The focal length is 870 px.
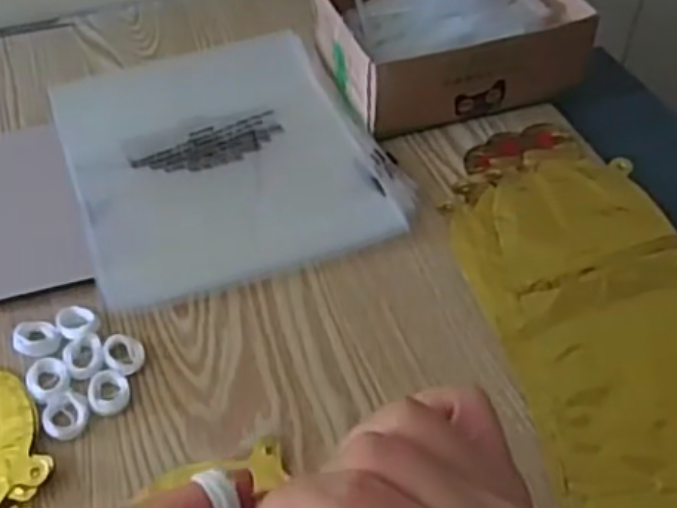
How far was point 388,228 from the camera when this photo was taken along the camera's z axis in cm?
58.7

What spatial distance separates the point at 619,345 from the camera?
0.528m

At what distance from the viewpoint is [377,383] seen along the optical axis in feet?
1.684

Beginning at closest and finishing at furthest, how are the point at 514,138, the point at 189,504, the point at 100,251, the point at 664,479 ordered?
the point at 189,504 → the point at 664,479 → the point at 100,251 → the point at 514,138

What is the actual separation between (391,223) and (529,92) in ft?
0.555

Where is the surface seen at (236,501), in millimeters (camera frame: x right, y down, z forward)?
(-30, 70, 254)

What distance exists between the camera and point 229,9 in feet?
2.563

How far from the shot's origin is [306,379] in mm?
515

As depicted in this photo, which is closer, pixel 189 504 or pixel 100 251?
pixel 189 504

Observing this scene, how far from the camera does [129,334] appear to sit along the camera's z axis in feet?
1.723

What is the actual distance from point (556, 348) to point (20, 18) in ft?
1.734

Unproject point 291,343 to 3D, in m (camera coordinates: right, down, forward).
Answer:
(-0.030, 0.053, 0.530)

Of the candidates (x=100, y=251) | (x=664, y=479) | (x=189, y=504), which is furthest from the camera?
(x=100, y=251)

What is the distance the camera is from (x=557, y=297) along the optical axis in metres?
0.547

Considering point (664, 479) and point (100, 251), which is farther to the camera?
point (100, 251)

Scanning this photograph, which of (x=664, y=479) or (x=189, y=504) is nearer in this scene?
(x=189, y=504)

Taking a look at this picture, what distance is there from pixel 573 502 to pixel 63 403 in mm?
279

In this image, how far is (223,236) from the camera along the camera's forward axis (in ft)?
1.902

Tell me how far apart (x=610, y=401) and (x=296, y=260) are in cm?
20.5

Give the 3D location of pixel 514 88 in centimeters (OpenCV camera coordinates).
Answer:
(13.1, -12.7, 65.9)

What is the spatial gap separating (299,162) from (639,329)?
0.816 ft

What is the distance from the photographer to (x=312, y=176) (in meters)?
0.614

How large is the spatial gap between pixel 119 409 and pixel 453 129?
12.85 inches
